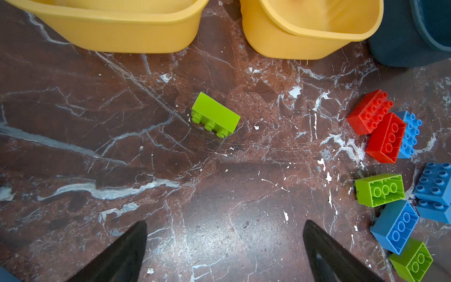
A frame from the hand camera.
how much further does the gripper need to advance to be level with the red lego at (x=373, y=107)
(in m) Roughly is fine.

0.16 meters

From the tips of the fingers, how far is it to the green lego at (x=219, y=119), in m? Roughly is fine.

0.10 meters

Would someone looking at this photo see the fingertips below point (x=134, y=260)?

no

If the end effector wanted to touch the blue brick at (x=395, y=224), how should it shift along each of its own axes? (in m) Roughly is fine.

right: 0.24 meters, down: 0.11 meters, forward: 0.09 meters

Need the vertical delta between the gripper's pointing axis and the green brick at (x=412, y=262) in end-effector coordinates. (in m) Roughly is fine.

down: 0.16 meters

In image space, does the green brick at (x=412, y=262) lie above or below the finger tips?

below

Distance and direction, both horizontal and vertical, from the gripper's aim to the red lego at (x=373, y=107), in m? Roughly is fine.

right: 0.22 meters, up: 0.02 meters

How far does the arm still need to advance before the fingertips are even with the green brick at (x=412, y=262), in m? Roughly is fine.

0.06 meters

